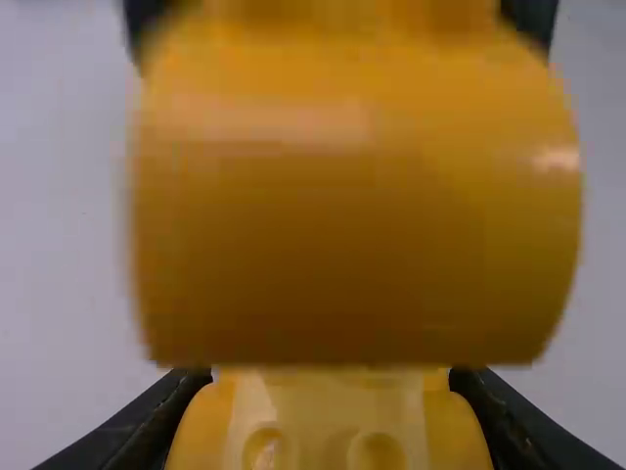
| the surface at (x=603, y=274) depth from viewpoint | 4.7 inches. |
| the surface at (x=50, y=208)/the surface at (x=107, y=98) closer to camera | The surface at (x=50, y=208). |
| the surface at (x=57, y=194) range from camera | 6.5 inches. |
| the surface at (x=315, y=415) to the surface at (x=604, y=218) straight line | 5.1 inches. |
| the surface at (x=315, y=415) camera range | 2.4 inches. |
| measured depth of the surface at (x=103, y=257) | 5.5 inches. |
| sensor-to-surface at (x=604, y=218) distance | 5.3 inches. |
